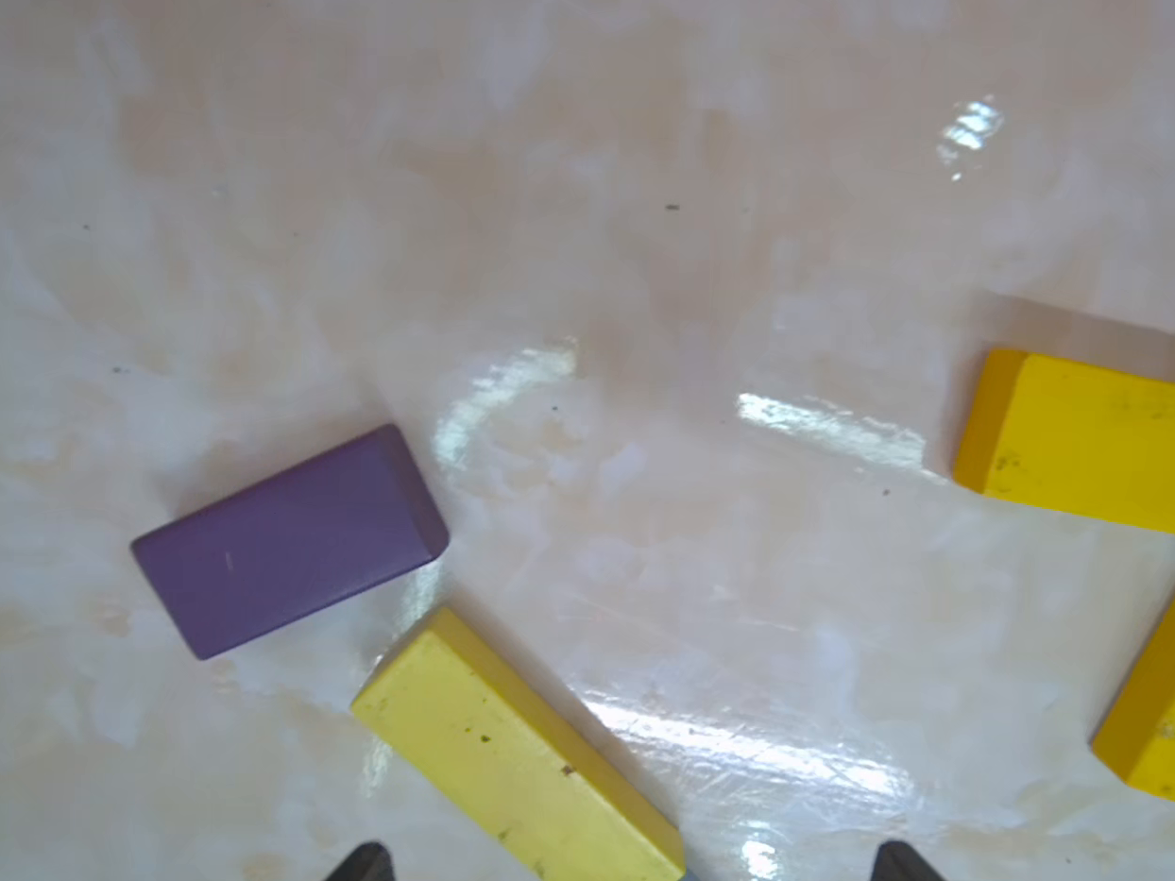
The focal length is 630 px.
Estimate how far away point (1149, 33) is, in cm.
12.9
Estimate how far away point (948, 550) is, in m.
0.156
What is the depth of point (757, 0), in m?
0.127
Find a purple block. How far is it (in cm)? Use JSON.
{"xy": [331, 526], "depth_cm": 13.7}
